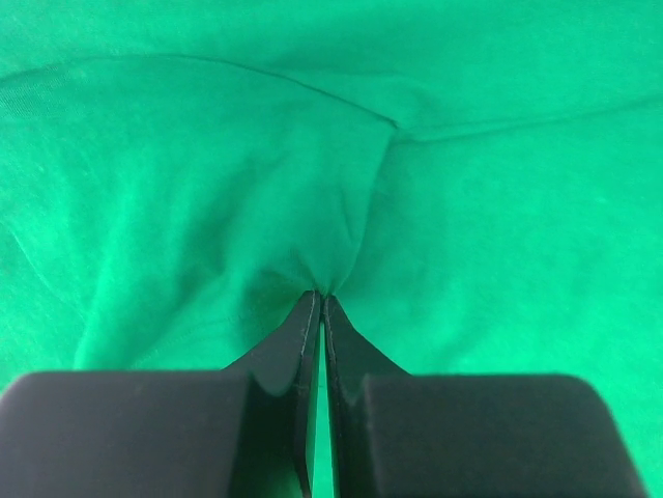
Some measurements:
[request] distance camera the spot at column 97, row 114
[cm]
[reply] In this image, the depth of the spot at column 97, row 114 is roughly 15.8 centimeters.
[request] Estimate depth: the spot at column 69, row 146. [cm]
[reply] Measured from the camera, the spot at column 69, row 146 is 16.6 centimeters away.
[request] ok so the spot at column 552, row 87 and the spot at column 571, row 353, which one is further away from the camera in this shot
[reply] For the spot at column 552, row 87 versus the spot at column 571, row 353, the deeper object is the spot at column 571, row 353.
